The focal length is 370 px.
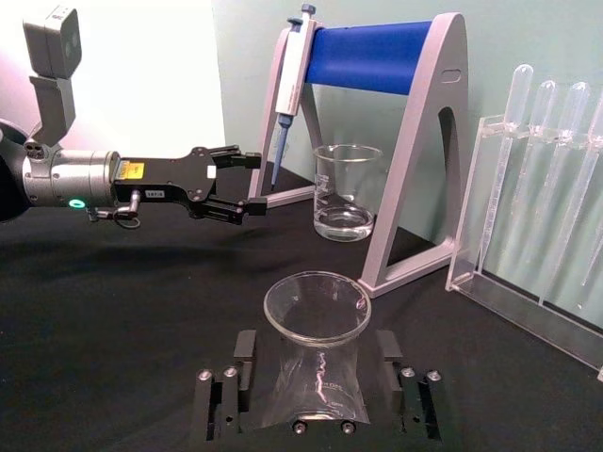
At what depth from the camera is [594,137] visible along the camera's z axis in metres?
0.277

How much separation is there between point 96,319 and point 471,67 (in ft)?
1.542

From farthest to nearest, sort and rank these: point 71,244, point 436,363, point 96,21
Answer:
point 96,21
point 71,244
point 436,363

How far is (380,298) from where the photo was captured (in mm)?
391

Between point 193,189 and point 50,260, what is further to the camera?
point 50,260

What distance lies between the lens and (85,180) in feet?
1.105

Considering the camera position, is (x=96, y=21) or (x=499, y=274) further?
(x=96, y=21)

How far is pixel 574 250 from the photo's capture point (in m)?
0.349

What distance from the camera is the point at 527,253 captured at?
391mm

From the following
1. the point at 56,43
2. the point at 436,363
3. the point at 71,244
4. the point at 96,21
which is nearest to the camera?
the point at 56,43

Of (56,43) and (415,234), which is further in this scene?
(415,234)

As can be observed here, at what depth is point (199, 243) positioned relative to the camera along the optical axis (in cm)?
49.9

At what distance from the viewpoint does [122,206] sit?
36.1 centimetres

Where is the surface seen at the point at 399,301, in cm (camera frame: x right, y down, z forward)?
(10.5, 7.9, 38.6)

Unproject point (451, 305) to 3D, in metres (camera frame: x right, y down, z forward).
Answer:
(0.157, 0.082, 0.381)

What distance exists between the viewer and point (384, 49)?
14.88 inches

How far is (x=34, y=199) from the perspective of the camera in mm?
335

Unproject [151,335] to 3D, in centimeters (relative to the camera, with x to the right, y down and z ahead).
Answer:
(-13.7, 10.1, 34.0)

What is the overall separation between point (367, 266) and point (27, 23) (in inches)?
13.51

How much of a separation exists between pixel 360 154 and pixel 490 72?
0.188 m

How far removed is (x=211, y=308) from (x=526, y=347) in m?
0.295

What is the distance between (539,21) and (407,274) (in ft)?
0.894

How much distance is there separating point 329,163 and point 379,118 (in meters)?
0.127
